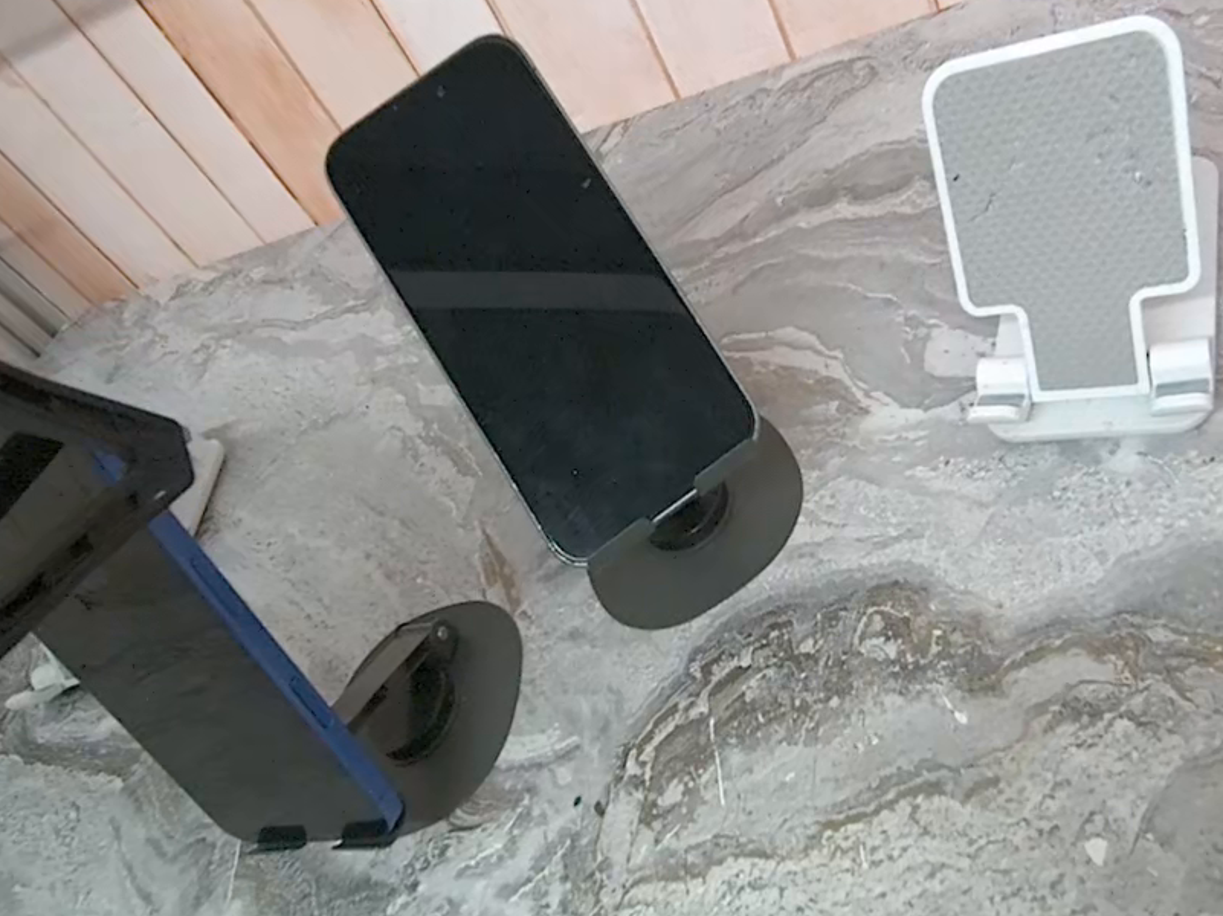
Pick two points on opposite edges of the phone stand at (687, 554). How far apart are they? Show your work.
Real size: about 7.9 cm
Opposite edges: (614, 617), (795, 462)
Size in the image = sqrt((795 - 614)^2 + (617 - 462)^2) = 238 px
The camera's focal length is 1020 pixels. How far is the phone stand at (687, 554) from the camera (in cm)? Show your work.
Depth = focal length * real size / size in the image = 1020 * 7.9 / 238 = 33.9 cm
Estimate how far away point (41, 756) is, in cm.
44.5
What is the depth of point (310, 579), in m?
0.44
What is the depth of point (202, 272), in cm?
70.0
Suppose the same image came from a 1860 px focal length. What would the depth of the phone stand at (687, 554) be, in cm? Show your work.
Depth = focal length * real size / size in the image = 1860 * 7.9 / 238 = 61.7 cm
